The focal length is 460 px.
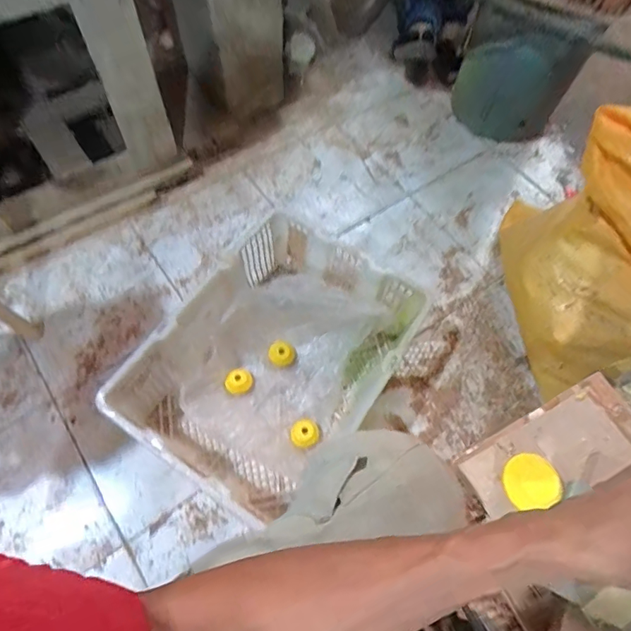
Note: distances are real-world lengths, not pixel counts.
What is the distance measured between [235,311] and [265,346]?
92 mm

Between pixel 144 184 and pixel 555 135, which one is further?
pixel 555 135

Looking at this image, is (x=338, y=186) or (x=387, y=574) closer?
(x=387, y=574)

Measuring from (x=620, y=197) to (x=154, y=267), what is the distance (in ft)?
2.929

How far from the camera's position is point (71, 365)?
908 millimetres

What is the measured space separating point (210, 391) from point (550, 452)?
603mm

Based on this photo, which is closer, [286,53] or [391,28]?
[286,53]

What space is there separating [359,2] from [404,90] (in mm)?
269

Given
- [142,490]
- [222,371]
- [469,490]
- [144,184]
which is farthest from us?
[144,184]

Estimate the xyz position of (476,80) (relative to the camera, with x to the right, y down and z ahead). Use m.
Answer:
(0.403, -0.589, 1.145)

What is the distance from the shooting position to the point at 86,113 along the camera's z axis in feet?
3.757

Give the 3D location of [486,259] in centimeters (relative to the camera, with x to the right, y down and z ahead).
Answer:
(39.8, -13.1, 106.4)

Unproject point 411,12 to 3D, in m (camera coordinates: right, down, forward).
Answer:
(0.264, -0.830, 1.249)

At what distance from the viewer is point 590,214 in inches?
32.10

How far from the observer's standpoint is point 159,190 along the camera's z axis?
3.662ft

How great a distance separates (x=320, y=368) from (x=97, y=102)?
33.16 inches

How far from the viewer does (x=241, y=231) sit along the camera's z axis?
3.647ft

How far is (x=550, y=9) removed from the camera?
2.924 ft

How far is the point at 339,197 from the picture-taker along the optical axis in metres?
1.120

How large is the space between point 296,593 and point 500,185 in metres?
1.125

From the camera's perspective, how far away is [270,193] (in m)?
1.101

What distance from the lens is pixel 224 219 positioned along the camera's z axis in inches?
43.11

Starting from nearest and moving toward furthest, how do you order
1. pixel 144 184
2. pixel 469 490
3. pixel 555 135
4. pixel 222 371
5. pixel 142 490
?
pixel 469 490 < pixel 142 490 < pixel 222 371 < pixel 144 184 < pixel 555 135
